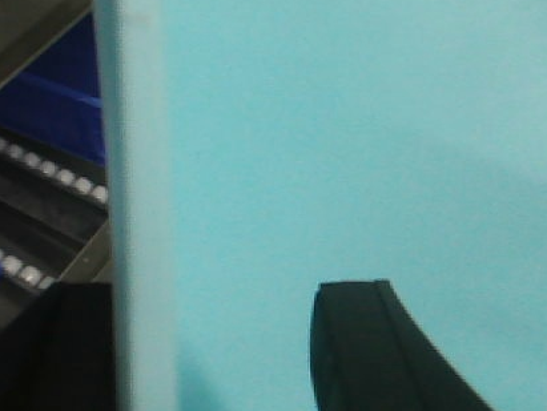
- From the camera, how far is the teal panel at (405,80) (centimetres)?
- It's roughly 18.7 cm from the lens.
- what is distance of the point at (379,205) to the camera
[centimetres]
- Estimated at 19.1 cm.
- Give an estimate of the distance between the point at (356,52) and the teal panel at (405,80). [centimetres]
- Around 1.6 cm, point to point.
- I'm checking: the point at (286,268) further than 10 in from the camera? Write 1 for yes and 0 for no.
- 0
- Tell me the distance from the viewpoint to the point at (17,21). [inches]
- The point at (17,21) sits about 20.2 in away.
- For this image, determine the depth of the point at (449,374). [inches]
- Roughly 3.4 in.
